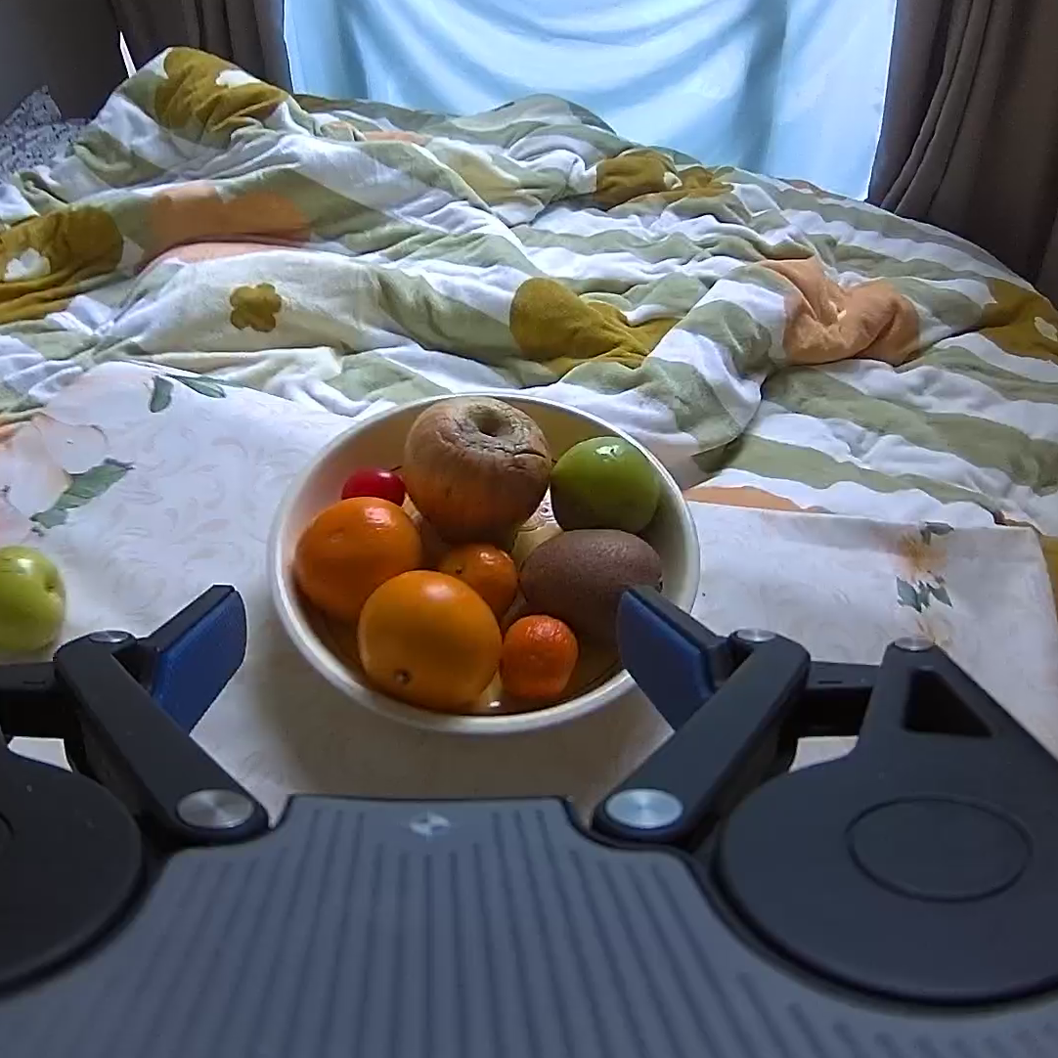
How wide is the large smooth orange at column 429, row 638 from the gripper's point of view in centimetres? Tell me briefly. Approximately 5.6cm.
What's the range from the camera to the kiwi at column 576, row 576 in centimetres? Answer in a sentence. The camera is 29.7cm from the kiwi at column 576, row 576.
